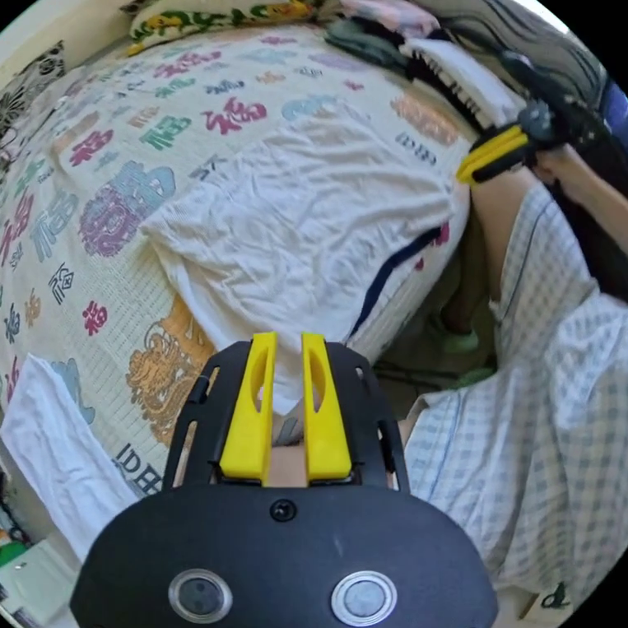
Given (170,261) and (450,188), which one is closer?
(170,261)

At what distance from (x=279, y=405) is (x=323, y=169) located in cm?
40.9

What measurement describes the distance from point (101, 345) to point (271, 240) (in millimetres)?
346

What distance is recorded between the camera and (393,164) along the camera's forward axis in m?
0.407

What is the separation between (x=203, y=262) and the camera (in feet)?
1.060

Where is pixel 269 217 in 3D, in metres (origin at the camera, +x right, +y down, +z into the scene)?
(-0.072, -0.162, 0.366)

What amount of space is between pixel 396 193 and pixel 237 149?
0.320 m

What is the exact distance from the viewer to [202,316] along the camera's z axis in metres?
0.315

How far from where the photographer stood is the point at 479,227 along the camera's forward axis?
1.589 ft

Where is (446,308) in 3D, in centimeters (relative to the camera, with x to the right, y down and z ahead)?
(48.8, -2.6, 78.1)

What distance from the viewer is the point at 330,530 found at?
39 millimetres

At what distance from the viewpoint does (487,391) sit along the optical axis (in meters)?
0.289

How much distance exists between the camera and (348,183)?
0.386 metres

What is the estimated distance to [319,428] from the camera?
71mm

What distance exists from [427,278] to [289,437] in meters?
0.388

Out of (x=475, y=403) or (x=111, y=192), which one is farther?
(x=111, y=192)

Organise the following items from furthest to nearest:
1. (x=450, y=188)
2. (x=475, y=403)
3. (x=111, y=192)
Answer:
(x=450, y=188) → (x=111, y=192) → (x=475, y=403)

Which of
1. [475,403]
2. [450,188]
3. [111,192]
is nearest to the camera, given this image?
[475,403]

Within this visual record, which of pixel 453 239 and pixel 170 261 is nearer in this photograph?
pixel 170 261

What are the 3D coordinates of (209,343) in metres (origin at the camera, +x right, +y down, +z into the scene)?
(-0.156, 0.043, 0.321)

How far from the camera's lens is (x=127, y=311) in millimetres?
309

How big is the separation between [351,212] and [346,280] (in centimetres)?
12.2

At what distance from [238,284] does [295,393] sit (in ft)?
0.597
